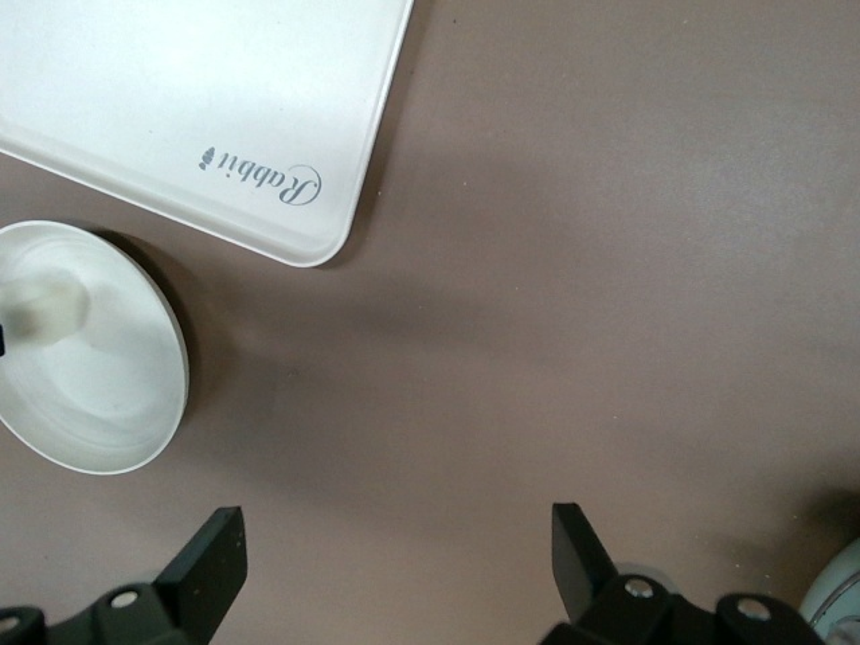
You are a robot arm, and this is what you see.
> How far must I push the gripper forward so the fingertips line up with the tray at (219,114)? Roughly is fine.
~8 inches
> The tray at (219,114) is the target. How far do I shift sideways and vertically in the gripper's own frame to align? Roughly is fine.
left: 5 inches, up: 7 inches
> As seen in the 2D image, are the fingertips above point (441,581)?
yes
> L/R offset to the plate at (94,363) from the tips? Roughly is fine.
left: 10 inches
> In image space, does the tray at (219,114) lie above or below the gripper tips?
above
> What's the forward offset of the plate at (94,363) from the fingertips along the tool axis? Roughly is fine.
~10 inches
